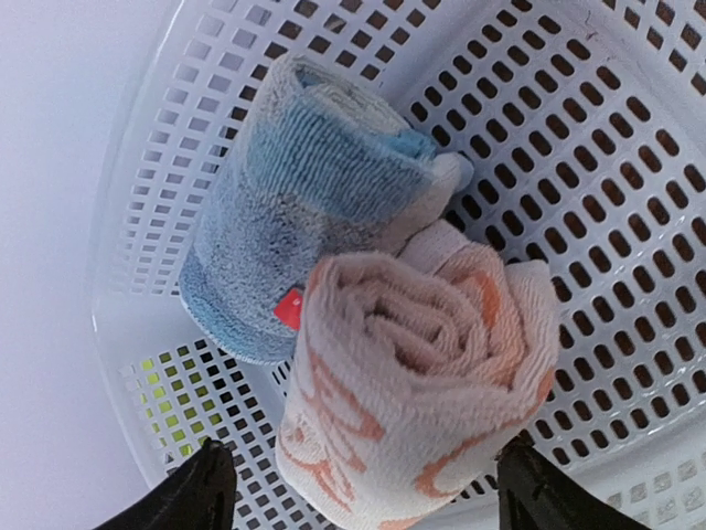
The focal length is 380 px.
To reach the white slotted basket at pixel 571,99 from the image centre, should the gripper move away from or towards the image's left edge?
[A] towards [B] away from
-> B
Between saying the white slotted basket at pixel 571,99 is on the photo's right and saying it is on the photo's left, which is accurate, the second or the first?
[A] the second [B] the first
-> B
